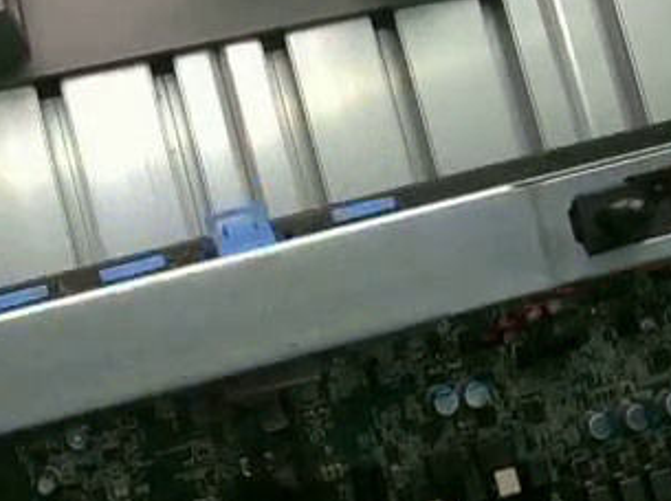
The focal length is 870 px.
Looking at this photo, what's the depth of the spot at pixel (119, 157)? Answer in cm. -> Roughly 29.2 cm
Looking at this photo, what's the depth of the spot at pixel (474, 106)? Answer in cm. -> Roughly 31.2 cm
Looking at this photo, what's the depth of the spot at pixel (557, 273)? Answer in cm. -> Roughly 13.3 cm
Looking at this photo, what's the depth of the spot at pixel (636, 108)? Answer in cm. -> Roughly 32.1 cm
